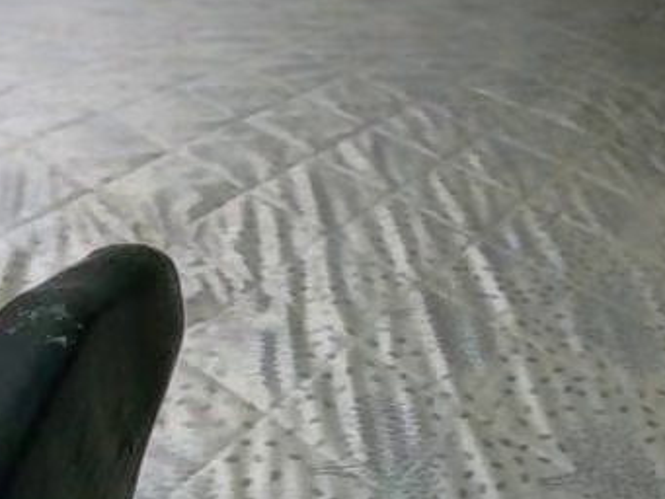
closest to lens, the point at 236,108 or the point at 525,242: The point at 525,242
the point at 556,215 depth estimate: 756 millimeters
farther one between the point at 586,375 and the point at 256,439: The point at 586,375
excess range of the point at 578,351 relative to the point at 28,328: 535 millimeters
